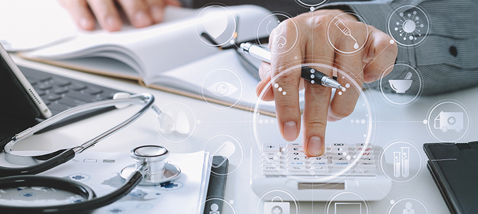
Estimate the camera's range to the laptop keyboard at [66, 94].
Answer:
28.4 inches
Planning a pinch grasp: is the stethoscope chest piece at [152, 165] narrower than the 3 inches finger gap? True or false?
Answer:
True
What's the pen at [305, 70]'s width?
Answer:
0.4 inches
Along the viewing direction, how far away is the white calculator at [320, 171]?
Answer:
18.7 inches
